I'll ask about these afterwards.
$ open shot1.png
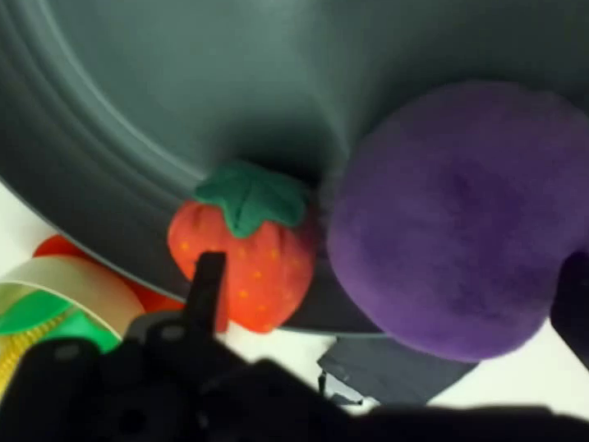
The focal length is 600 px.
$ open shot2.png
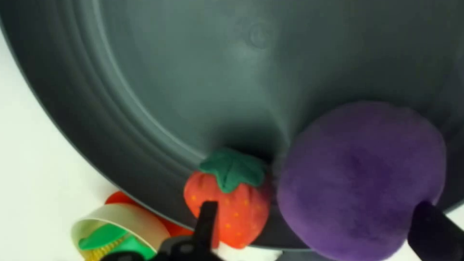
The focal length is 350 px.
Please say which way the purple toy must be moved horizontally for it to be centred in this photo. left
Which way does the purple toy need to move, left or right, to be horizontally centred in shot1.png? left
